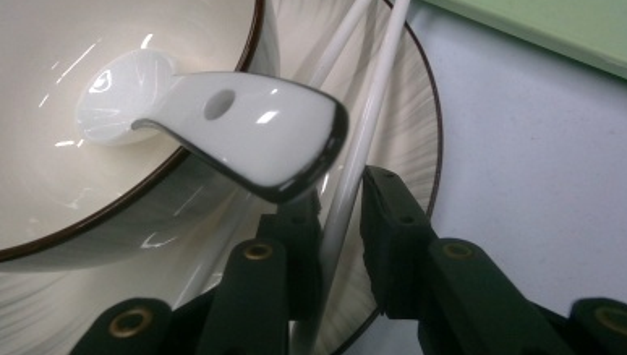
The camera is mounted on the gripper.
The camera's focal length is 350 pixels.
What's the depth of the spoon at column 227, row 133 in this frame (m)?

0.052 m

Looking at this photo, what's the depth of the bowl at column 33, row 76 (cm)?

12.1 cm

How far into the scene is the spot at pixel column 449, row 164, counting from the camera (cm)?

13.7 cm

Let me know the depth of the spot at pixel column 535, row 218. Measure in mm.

128 mm

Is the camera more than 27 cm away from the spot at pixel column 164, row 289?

No

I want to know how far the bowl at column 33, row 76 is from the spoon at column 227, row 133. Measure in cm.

11.5 cm

